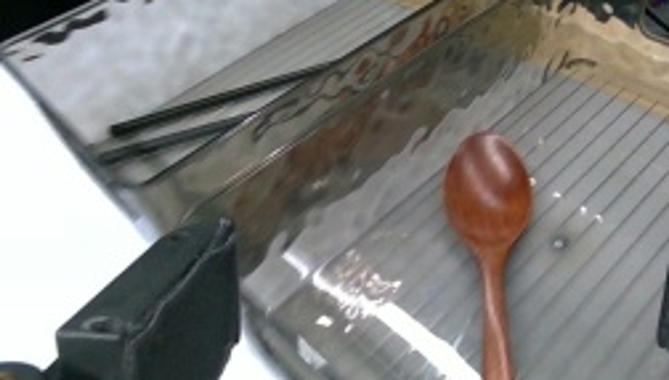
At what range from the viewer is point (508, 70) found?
0.30m

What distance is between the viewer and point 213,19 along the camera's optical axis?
1.246ft

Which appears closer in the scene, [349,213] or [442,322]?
[442,322]

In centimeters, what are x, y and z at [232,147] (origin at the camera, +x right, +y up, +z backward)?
(-4.0, 1.7, -23.6)

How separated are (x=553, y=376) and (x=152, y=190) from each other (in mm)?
169

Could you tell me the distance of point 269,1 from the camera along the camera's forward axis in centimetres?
39.9

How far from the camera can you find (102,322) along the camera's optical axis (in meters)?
0.07

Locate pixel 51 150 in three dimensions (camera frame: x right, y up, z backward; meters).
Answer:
(-0.173, 0.024, -0.374)

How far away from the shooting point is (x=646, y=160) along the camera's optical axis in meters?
0.28

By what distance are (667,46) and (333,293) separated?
0.721 feet

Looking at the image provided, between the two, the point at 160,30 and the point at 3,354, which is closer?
the point at 3,354

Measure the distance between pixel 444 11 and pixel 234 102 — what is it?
0.489 feet

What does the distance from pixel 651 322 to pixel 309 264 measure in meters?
0.15

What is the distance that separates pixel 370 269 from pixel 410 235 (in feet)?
0.09

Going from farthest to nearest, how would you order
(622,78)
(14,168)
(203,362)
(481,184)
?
(14,168) > (622,78) > (481,184) > (203,362)

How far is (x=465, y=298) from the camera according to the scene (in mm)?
245

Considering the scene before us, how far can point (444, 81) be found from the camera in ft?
0.88

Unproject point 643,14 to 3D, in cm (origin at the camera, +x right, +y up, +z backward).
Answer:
(16.5, 9.4, -29.5)

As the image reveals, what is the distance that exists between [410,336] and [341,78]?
0.377 ft

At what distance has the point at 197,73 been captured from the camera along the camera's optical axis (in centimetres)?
38.9

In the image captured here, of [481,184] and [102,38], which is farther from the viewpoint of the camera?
[102,38]

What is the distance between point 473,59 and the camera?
275 millimetres

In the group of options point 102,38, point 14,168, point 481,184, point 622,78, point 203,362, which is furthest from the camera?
point 14,168
